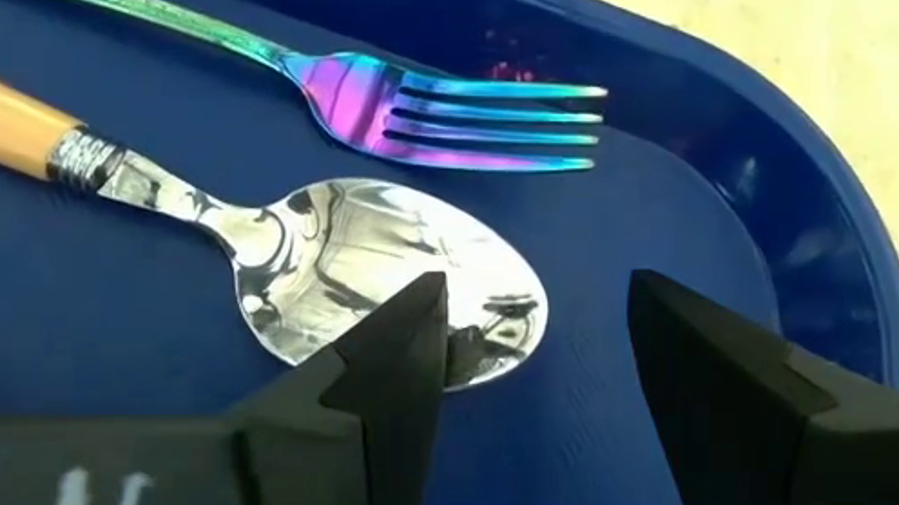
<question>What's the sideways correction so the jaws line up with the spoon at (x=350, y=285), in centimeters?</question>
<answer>About 3.5 centimeters to the left.</answer>
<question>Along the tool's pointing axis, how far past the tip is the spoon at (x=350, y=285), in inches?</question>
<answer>About 0.2 inches.</answer>
